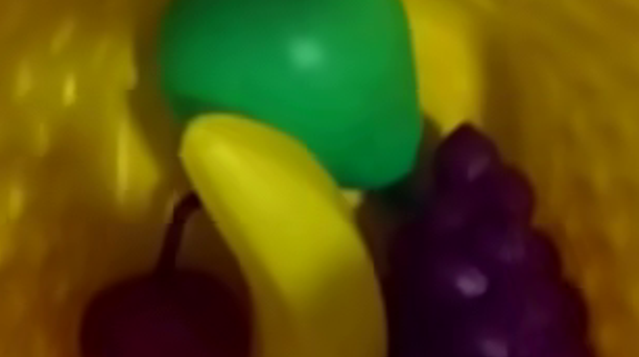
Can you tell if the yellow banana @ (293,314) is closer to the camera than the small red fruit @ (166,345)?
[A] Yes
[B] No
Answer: [A]
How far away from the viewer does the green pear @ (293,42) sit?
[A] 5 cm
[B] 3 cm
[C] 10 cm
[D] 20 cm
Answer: [D]
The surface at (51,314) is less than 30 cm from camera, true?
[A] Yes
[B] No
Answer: [A]
